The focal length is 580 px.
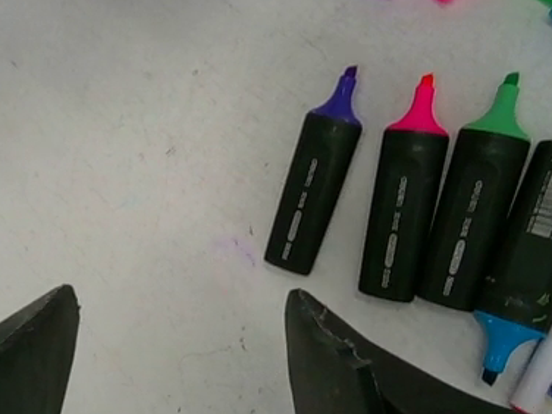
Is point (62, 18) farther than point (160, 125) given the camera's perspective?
Yes

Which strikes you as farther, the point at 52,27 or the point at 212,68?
the point at 52,27

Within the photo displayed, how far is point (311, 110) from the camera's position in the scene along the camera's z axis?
27.7 cm

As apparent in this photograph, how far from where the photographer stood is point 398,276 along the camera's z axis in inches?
9.93

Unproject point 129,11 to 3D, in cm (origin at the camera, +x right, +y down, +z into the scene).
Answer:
(-8.7, -11.6, 33.9)

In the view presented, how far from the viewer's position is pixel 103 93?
0.34 m

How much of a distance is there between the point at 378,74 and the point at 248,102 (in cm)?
6.6

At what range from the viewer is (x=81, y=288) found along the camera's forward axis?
0.33m

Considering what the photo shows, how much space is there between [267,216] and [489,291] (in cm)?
10.7

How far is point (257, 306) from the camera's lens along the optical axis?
286mm

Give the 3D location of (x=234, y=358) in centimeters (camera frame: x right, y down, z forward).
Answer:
(-2.1, 7.7, 28.6)

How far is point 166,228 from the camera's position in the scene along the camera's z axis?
31.1 cm

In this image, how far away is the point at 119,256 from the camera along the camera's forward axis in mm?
319

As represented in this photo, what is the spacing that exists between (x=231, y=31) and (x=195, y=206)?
3.76 inches

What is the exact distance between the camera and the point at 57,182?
343 millimetres

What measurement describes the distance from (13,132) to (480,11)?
0.28 meters

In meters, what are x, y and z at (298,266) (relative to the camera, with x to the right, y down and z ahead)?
(0.010, 0.028, 0.270)

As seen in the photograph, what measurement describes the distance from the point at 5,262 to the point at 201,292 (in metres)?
0.14

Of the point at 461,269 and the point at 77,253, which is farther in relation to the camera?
the point at 77,253

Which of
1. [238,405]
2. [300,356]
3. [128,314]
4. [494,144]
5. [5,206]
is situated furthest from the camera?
[5,206]

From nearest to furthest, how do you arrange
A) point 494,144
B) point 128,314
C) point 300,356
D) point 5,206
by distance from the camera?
point 300,356, point 494,144, point 128,314, point 5,206

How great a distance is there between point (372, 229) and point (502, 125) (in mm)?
66

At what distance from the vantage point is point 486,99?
262 mm
